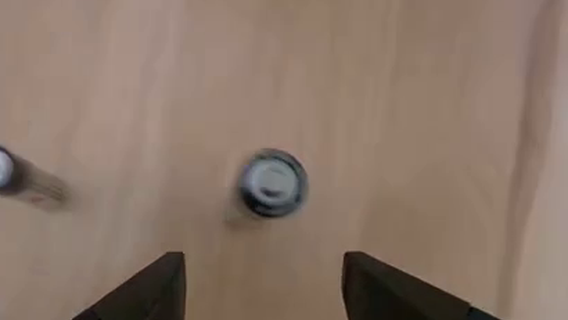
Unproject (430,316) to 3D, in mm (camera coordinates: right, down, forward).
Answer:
(24, 26, 74)

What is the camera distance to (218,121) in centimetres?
14.7

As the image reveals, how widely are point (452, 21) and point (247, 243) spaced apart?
0.358 feet

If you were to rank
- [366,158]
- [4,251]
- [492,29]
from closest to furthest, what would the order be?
[4,251] < [366,158] < [492,29]

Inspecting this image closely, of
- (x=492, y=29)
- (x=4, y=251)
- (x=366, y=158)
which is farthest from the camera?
(x=492, y=29)

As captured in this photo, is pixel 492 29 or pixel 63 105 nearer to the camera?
pixel 63 105

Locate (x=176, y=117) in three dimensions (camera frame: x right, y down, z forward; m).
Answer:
(-0.035, -0.014, 0.144)

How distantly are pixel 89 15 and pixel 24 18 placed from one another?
0.021m

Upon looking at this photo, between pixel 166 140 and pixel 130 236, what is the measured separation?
0.107ft

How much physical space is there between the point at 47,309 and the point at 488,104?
16.3 cm

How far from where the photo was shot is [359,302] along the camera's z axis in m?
0.097

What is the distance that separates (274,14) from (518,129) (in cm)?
9.5

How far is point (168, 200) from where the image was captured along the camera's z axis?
0.454 feet

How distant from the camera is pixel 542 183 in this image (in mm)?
168

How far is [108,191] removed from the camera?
0.135 m

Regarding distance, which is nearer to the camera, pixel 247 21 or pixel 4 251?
pixel 4 251

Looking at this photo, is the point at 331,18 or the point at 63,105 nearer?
the point at 63,105

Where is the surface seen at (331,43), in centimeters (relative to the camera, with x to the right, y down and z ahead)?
(1.6, -4.0, 16.1)

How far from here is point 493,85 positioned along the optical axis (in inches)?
6.76

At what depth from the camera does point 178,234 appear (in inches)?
5.39

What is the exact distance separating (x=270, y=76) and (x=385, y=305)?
0.300ft

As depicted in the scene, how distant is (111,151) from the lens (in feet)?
0.451

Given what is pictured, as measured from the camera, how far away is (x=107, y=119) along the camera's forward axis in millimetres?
139
